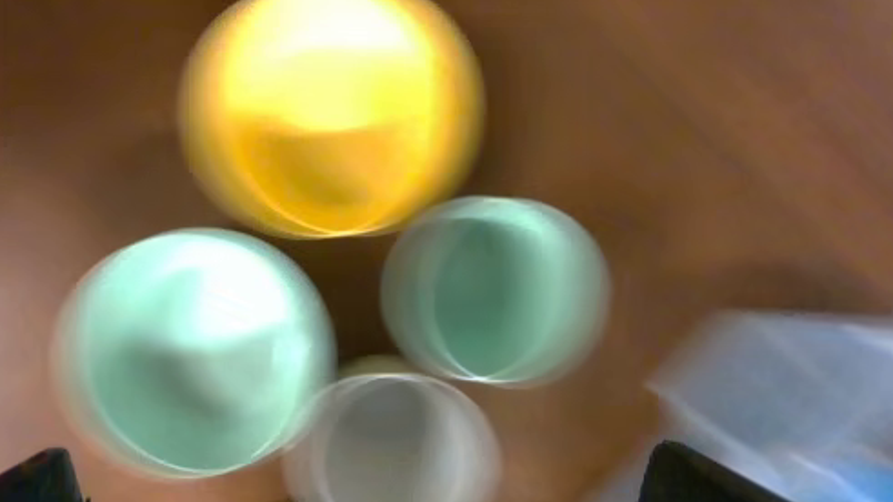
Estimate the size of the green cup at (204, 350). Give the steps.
Physical size ~ 15.7 cm
Endpoints: (58, 387), (328, 319)
Size in pixels = sqrt((328 - 58)**2 + (387 - 319)**2) = 278 px
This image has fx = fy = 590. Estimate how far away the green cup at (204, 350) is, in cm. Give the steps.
Distance from the camera = focal length * physical size / size in pixels = 590 * 15.7 / 278 = 33.3 cm
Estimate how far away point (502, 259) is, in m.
0.334
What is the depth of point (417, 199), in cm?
32.7
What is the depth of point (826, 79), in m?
0.334
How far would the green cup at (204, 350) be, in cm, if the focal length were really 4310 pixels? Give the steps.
Distance from the camera = focal length * physical size / size in pixels = 4310 * 15.7 / 278 = 243.4 cm
